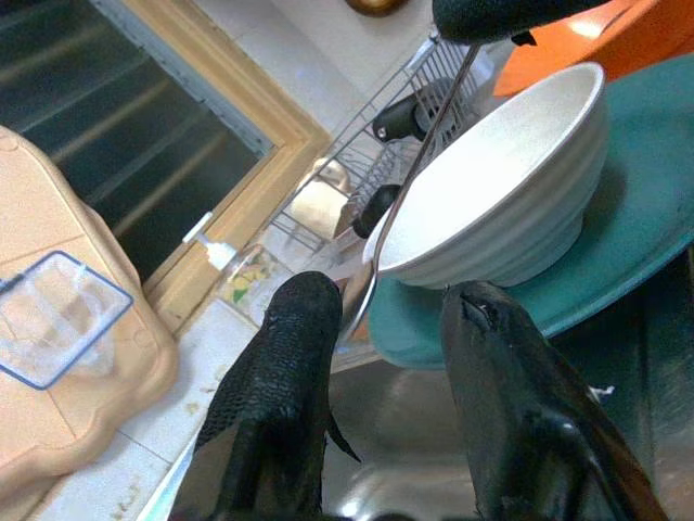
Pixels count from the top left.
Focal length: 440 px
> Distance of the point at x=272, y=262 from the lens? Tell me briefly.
Somewhere near 496 mm.
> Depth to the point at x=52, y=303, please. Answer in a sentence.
The depth is 454 mm.
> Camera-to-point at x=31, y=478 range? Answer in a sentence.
It's about 425 mm away.
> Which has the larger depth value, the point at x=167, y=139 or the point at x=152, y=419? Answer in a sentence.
The point at x=167, y=139 is further away.
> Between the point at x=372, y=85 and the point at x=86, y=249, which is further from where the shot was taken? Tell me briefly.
The point at x=372, y=85.
